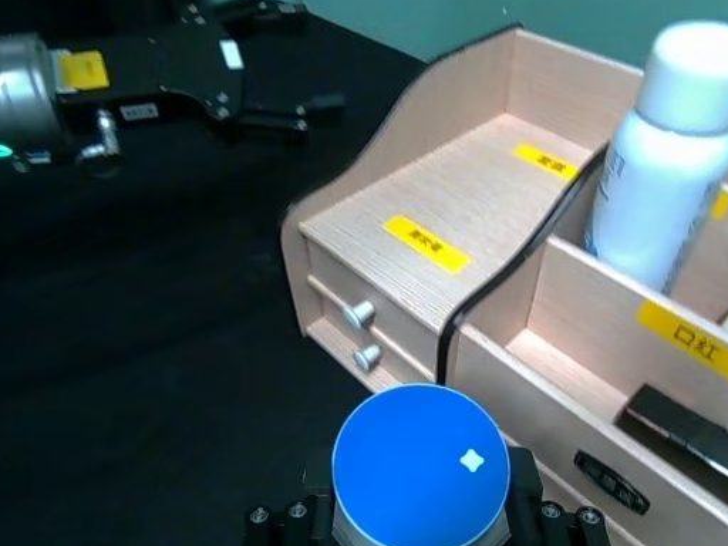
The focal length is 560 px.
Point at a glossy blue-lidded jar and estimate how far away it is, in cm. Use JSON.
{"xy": [421, 472], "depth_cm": 14.9}
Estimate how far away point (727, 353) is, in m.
0.207
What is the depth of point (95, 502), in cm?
27.1
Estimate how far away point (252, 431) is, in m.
0.299
